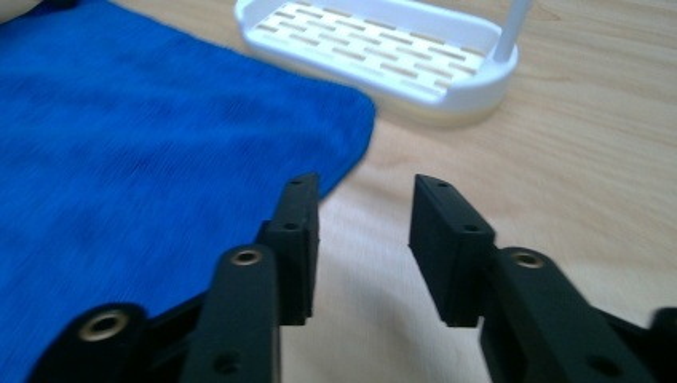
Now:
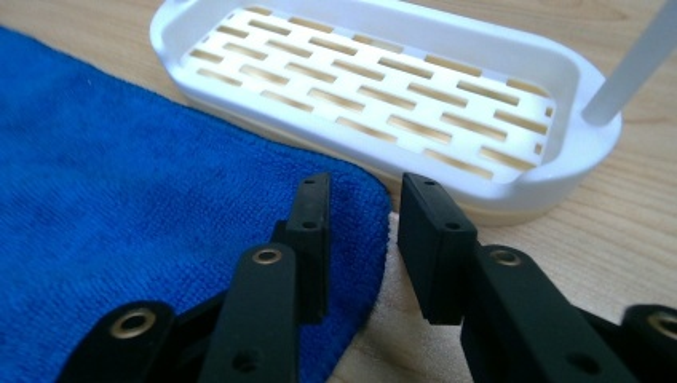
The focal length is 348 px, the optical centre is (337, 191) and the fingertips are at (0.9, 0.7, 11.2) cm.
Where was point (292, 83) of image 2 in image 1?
[321, 45]
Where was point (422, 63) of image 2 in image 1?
[407, 36]
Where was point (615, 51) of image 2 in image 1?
[547, 39]
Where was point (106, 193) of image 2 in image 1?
[201, 100]
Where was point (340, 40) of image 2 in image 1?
[355, 22]
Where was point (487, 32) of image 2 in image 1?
[447, 15]
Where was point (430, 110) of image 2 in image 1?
[407, 61]
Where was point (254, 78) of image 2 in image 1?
[297, 41]
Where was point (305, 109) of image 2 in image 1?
[328, 58]
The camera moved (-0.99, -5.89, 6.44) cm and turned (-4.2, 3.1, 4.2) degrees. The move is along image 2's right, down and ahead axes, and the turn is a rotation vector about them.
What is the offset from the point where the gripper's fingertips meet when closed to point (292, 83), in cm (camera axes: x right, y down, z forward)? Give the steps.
Match in image 1: (321, 45)
Lens distortion: small
Corrected for the turn = (321, 45) rotated by (4.2, -3.1, -4.2) degrees = (289, 16)
Parallax in y = 16 − 83 = -67 px
Pixels from centre = 16 − 191 = -175 px
Depth = (focal length × move down − pixels from centre × move ahead) / parallax = (348 × (-5.89) − (-175) × 6.44) / (-67) = (-2049.72 − (-1127)) / (-67) = -922.72 / (-67) = 13.8 cm
Right of the camera = (x − centre x) × depth / focal length = (292 − 337) × 13.8 / 348 = -1.8 cm
Down from the camera = (y − centre y) × depth / focal length = (83 − 191) × 13.8 / 348 = -4.3 cm
From the fingertips = (right, down, depth) − fingertips = (-1.8, -4.3, 13.8) − (0.9, 0.7, 11.2) = (-2.7, -5.0, 2.6) cm
If I closed now, would that point be between the fingertips? no
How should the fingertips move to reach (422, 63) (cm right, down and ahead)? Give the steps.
Match in image 1: (407, 36)
Lens distortion: small
Corrected for the turn = (407, 36) rotated by (4.2, -3.1, -4.2) degrees = (377, 2)
Parallax in y = 2 − 63 = -61 px
Pixels from centre = 2 − 191 = -189 px
Depth = (focal length × move down − pixels from centre × move ahead) / parallax = (348 × (-5.89) − (-189) × 6.44) / (-61) = (-2049.72 − (-1217.16)) / (-61) = -832.56 / (-61) = 13.6 cm
Right of the camera = (x − centre x) × depth / focal length = (422 − 337) × 13.6 / 348 = 3.3 cm
Down from the camera = (y − centre y) × depth / focal length = (63 − 191) × 13.6 / 348 = -5.0 cm
From the fingertips = (right, down, depth) − fingertips = (3.3, -5.0, 13.6) − (0.9, 0.7, 11.2) = (2.4, -5.7, 2.4) cm
If I closed now, would that point be between the fingertips? no
